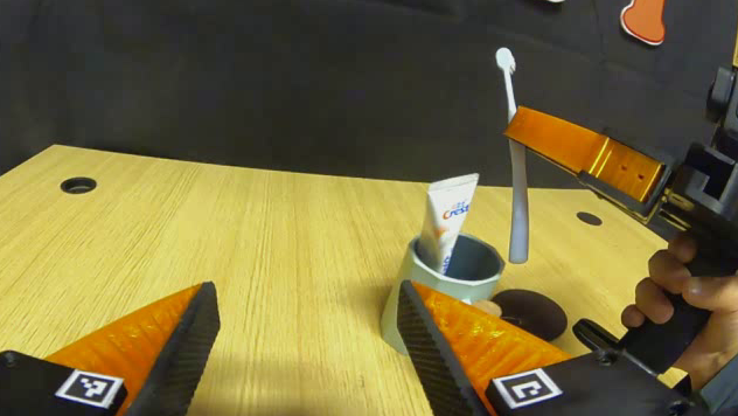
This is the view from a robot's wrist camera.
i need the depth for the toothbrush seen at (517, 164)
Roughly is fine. 11 inches.
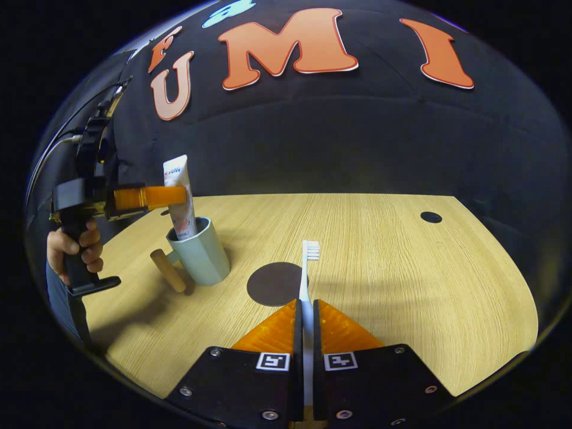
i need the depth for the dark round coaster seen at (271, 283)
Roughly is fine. 10 inches.
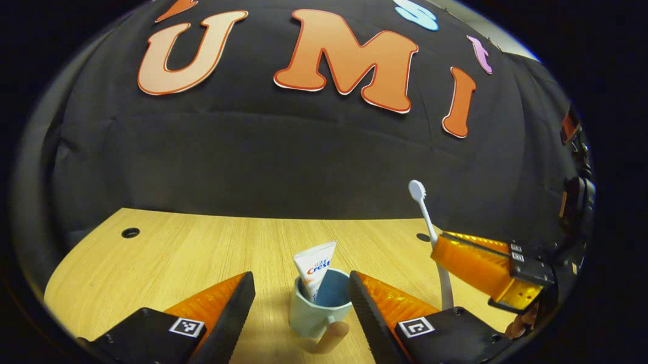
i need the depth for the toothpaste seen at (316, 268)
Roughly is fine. 7 inches.
